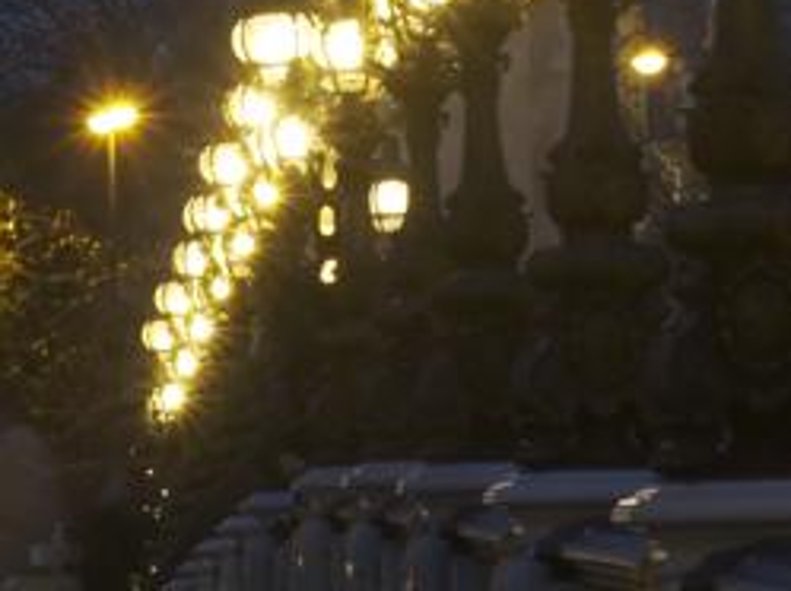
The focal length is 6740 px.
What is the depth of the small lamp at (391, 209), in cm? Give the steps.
Edges: (388, 176), (388, 235)
True size ≈ 35.0 cm
Size in pixels = 235 - 176 = 59 px
Distance = focal length × true size / size in pixels = 6740 × 35.0 / 59 = 3998.3 cm
